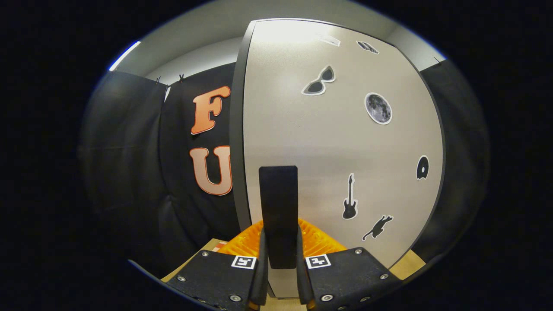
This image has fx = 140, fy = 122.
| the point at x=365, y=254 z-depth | 5.3 centimeters |
